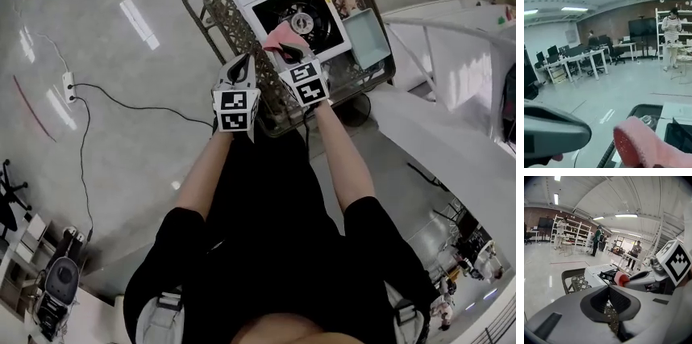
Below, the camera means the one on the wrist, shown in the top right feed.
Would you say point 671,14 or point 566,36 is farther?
point 566,36

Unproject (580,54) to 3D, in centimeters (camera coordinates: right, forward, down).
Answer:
(-77.5, 321.5, -82.1)

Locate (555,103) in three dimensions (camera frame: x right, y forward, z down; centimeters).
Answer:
(-124.5, 263.9, 41.3)

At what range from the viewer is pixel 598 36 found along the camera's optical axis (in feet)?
18.489

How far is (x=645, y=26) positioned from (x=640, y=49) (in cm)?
101.5

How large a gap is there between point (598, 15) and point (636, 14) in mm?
1947

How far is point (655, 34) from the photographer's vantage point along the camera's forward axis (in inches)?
164.63

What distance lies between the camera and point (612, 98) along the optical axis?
2.038 meters

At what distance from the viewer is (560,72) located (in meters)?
4.587

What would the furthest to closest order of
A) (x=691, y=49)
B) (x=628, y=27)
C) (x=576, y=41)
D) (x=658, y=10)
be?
(x=576, y=41) > (x=628, y=27) > (x=658, y=10) > (x=691, y=49)

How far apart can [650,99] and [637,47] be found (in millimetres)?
3815

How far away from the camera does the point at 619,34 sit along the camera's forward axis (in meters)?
5.114

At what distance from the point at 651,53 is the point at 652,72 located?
7.088 feet

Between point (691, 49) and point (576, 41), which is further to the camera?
point (576, 41)

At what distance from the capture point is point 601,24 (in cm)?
544.8

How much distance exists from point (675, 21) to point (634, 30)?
7.966 feet

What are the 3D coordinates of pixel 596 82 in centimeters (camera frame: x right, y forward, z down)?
(-30.7, 317.9, -5.1)

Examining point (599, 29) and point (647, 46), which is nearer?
point (647, 46)

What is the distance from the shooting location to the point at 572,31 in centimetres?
619.4

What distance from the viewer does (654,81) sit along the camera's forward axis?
7.315 feet

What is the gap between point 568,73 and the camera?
12.744 feet

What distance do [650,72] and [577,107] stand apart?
2023 millimetres

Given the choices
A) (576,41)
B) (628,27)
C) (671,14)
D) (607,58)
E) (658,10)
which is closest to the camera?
(671,14)
